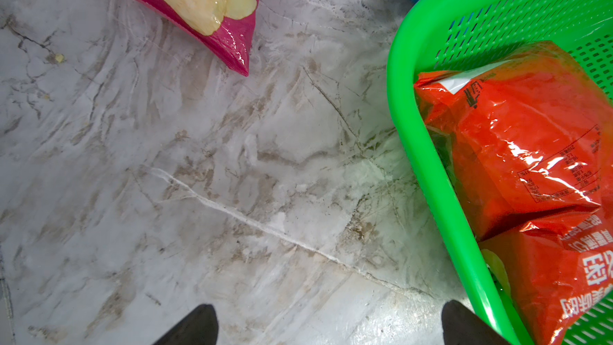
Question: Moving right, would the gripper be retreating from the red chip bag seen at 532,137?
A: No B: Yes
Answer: A

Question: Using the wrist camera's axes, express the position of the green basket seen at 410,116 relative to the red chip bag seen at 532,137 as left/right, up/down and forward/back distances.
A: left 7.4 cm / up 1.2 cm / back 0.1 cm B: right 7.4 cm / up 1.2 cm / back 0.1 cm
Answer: A

